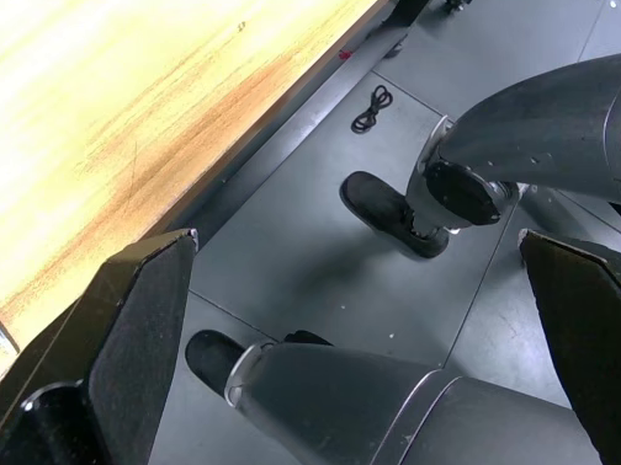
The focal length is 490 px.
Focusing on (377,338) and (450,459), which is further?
(377,338)

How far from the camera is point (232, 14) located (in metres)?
0.22

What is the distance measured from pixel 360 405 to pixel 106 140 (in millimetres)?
173

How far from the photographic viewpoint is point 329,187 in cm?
77.6

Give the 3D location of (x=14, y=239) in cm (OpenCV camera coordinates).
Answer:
(-11.0, 0.3, 18.2)

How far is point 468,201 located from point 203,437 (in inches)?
19.33

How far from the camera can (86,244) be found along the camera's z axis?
188 mm

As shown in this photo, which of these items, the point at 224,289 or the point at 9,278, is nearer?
the point at 9,278

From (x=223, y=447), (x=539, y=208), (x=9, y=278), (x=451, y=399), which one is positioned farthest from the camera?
(x=539, y=208)

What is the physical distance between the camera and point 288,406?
0.993 ft

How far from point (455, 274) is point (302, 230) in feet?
0.84

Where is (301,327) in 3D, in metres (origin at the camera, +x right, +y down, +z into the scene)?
(-0.013, 0.143, 0.735)

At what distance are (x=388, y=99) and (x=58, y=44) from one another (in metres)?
0.67

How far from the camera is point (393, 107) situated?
2.672 feet

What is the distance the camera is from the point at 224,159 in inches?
8.35

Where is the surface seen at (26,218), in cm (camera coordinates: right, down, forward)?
(-10.7, -0.5, 18.4)

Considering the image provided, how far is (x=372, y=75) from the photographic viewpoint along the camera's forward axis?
0.82 m

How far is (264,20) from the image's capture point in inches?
8.81

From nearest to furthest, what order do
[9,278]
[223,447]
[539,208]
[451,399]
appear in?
[9,278], [451,399], [223,447], [539,208]

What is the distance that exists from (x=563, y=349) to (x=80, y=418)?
8.1 cm

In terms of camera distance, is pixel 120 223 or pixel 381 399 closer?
pixel 120 223

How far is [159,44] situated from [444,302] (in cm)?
65.8

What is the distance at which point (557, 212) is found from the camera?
33.16 inches
